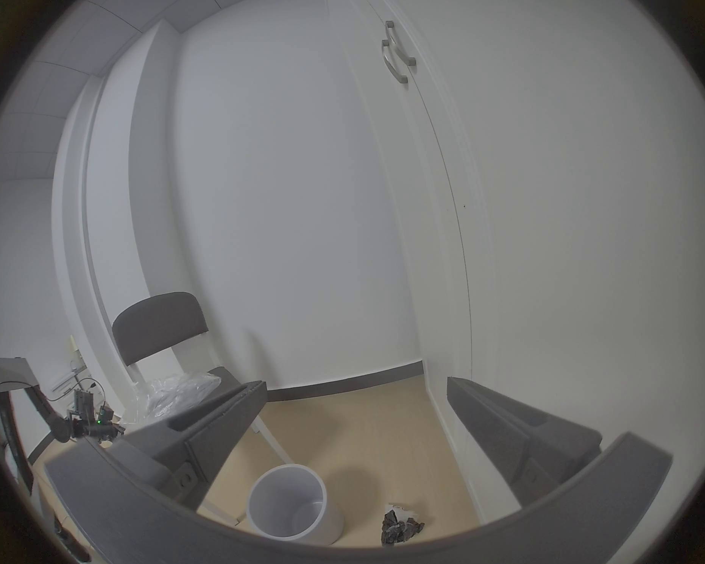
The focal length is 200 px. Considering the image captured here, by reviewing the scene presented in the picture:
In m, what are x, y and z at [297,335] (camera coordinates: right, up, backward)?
(-0.277, -0.266, -0.937)

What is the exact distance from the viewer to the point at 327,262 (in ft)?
2.818

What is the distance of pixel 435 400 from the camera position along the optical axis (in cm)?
60.2

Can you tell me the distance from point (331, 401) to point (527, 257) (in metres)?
1.097

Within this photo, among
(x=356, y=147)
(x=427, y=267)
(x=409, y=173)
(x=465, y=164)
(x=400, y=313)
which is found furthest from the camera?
(x=400, y=313)

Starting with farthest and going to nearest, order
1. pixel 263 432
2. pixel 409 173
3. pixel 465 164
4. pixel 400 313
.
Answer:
pixel 400 313 > pixel 263 432 > pixel 409 173 > pixel 465 164

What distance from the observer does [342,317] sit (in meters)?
0.913

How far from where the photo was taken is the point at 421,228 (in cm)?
39.8

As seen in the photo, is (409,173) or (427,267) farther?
(427,267)

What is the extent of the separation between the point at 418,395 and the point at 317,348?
55.6 centimetres

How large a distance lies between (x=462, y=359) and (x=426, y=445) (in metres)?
0.543

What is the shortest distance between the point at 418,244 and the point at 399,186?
16.2cm

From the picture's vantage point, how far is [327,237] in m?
0.835

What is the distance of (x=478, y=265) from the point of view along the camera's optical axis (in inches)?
8.71

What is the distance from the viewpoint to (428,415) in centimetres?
71.7

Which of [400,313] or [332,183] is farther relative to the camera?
[400,313]

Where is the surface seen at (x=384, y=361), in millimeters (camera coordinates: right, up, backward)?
(166, -413, -965)

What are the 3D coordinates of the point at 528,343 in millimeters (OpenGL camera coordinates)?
(180, -62, -152)

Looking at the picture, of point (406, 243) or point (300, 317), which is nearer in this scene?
point (406, 243)

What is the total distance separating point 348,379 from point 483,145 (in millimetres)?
1083

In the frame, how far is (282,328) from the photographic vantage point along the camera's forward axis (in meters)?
0.930

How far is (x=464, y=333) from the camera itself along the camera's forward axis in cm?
30.5

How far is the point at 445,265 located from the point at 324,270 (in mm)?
614
